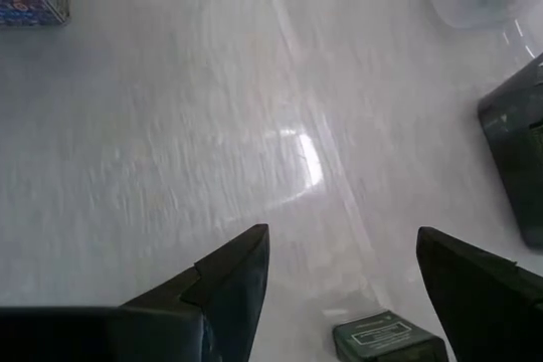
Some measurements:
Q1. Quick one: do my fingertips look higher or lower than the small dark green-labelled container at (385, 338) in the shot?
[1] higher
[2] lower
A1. 1

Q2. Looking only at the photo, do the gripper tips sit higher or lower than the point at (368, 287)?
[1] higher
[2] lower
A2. 1

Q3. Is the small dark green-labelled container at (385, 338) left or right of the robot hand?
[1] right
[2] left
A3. 1

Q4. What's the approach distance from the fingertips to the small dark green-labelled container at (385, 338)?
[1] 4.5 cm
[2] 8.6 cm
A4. 2

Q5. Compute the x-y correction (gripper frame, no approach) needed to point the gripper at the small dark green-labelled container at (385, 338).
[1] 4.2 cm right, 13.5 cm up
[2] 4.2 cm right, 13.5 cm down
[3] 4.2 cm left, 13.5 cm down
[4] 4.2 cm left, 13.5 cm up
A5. 2

